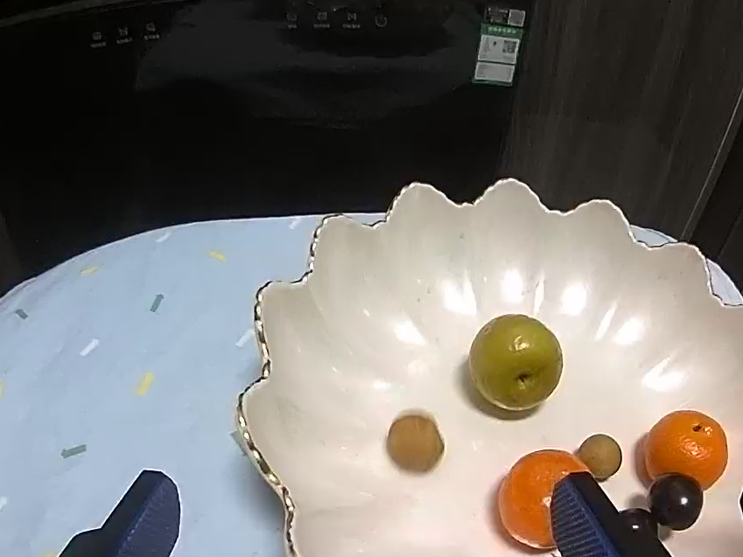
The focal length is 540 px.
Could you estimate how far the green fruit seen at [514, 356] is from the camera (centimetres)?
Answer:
around 25.0cm
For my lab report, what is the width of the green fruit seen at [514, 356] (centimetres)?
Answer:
around 4.7cm
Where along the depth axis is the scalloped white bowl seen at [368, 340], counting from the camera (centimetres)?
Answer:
around 28.4cm
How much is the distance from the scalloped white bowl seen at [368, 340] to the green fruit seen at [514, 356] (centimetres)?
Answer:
around 7.7cm
